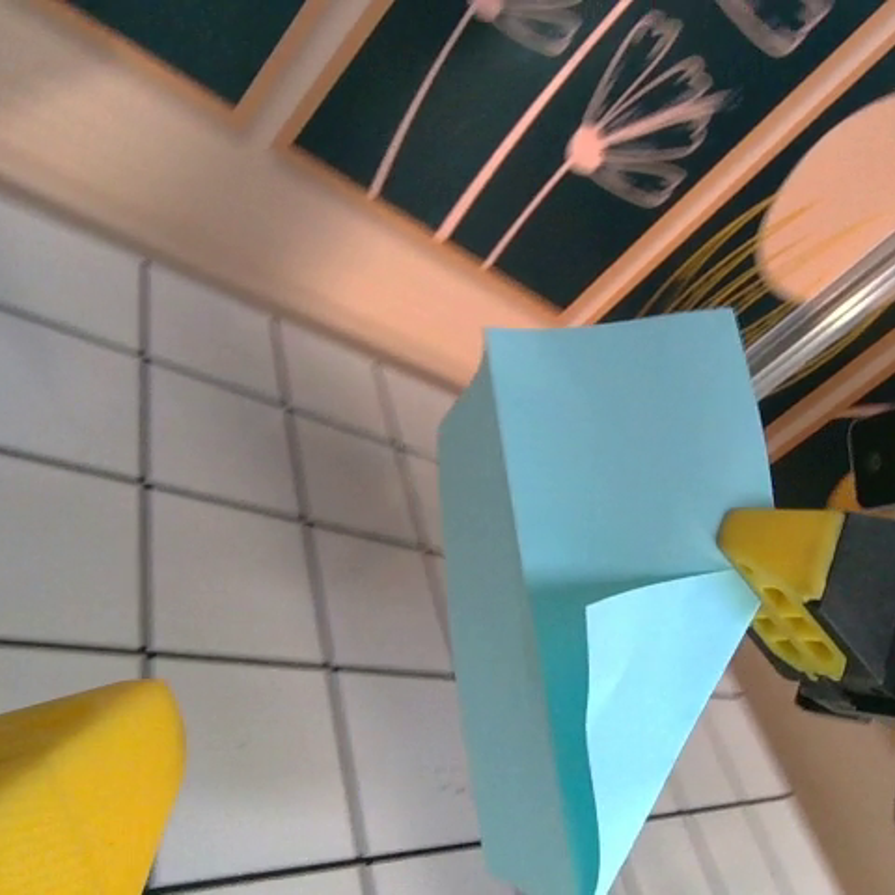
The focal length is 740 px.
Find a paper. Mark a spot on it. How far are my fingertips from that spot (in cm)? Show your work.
Where the fingertips would meet: at (544, 720), depth ~ 9.4 cm
Paper: at (601, 446), depth ~ 26.5 cm
Ahead = object depth - fingertip depth = 26.5 - 9.4 = 17.1 cm
Right of the fingertips ~ 2.3 cm
Down from the fingertips ~ -3.6 cm
Distance = sqrt(ahead**2 + right**2 + down**2) = sqrt(17.1**2 + 2.3**2 + (-3.6)**2) = 17.6 cm
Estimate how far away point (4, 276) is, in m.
0.412
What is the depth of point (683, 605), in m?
0.239
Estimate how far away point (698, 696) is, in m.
0.234
